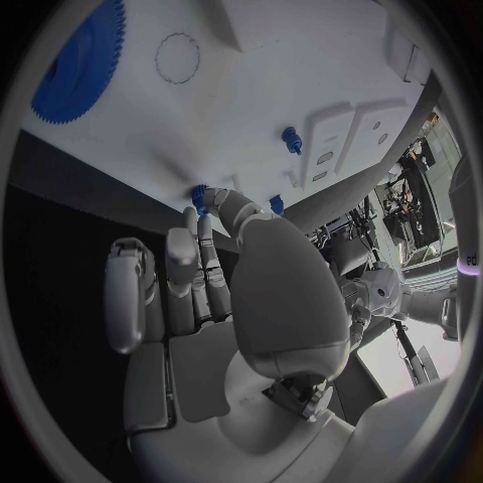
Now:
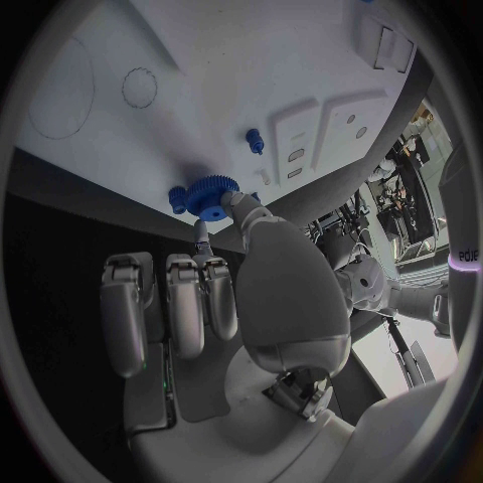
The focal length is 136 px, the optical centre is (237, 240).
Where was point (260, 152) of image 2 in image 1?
[298, 152]
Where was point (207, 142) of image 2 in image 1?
[243, 136]
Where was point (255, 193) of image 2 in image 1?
[278, 195]
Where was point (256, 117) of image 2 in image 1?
[295, 115]
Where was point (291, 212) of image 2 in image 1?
[305, 216]
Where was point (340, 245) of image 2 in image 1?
[347, 249]
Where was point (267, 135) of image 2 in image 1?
[303, 135]
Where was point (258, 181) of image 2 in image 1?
[285, 183]
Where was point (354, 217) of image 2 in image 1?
[363, 222]
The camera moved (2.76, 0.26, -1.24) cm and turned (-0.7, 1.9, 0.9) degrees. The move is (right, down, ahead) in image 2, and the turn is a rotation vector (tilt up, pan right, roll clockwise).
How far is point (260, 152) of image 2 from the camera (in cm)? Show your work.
Match in image 1: (298, 152)
Lens distortion: too large to triangulate
Depth by eye ≈ 11.5 cm
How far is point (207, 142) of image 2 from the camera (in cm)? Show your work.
Match in image 1: (243, 136)
Lens distortion: too large to triangulate
Depth by eye ≈ 10.9 cm
